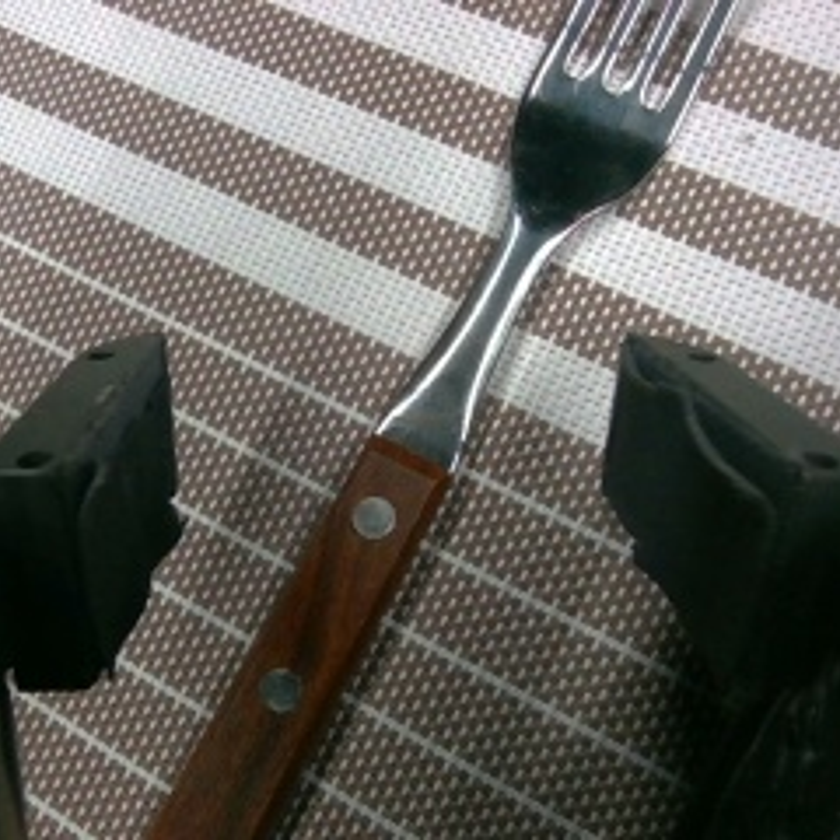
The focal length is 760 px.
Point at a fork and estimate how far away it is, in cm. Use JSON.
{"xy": [596, 117], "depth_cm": 12.0}
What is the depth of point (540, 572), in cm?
11.2
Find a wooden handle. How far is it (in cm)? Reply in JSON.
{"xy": [236, 778], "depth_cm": 10.8}
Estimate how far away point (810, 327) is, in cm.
11.1
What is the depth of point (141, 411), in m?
0.087
